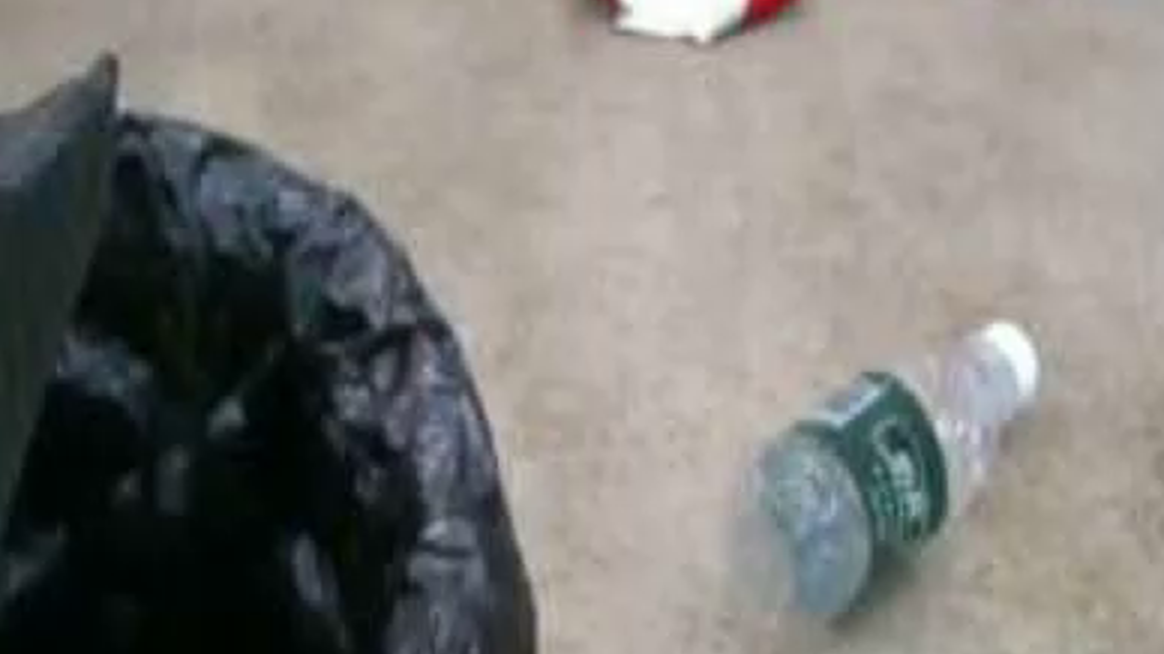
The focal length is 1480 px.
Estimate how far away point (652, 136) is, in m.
0.900
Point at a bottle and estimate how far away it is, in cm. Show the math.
Position in the image: (856, 481)
Edges: (749, 578), (1027, 335)
Apparent size = sqrt((1027 - 749)^2 + (578 - 335)^2) = 369 px
Actual size: about 15.6 cm
Distance = focal length * actual size / apparent size = 1480 * 15.6 / 369 = 62.6 cm
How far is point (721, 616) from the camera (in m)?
0.617
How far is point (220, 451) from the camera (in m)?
0.352
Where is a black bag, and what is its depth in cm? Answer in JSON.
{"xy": [277, 421], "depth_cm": 33.1}
